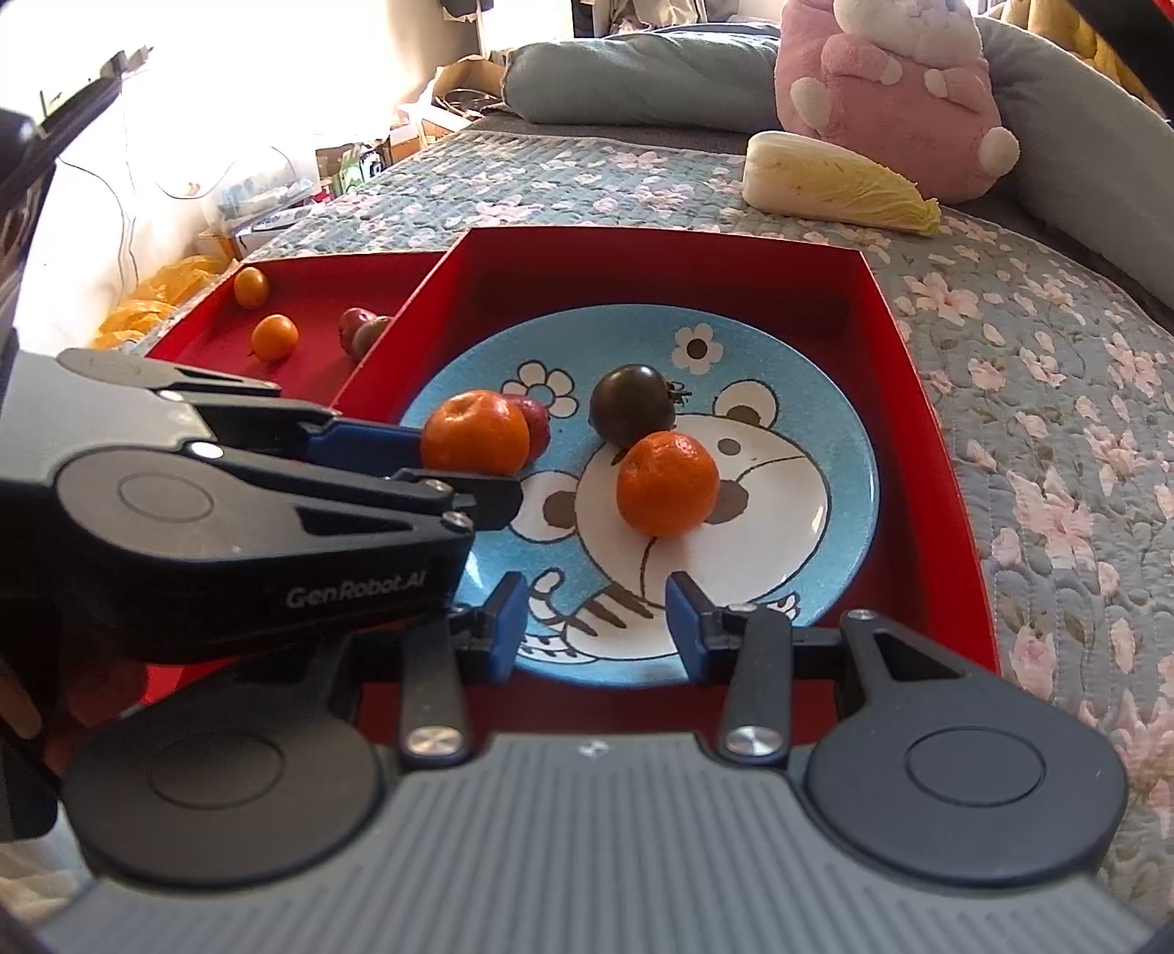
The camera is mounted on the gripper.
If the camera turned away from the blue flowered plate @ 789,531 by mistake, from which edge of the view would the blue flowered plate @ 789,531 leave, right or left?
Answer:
right
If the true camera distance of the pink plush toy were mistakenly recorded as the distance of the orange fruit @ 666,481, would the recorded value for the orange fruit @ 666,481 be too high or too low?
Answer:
too high
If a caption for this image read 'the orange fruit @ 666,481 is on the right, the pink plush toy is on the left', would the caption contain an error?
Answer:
yes
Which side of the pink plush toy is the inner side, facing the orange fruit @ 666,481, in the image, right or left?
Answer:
left
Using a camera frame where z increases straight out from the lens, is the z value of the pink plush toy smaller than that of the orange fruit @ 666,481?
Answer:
no
